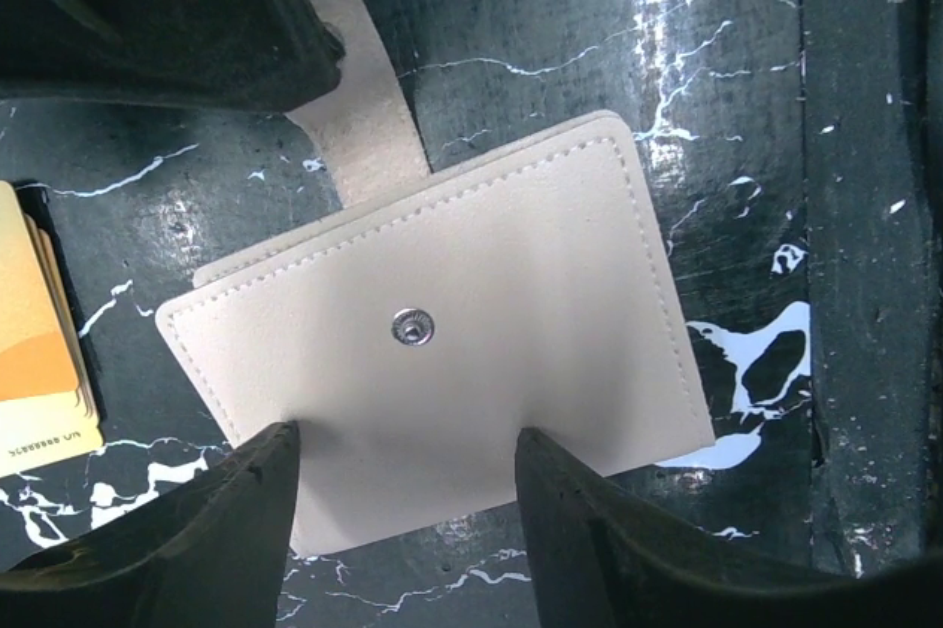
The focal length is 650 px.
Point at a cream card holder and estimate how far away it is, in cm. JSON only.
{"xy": [511, 246], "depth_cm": 12.8}
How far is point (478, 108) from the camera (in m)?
0.138
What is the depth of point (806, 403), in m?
0.147
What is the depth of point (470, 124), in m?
0.139
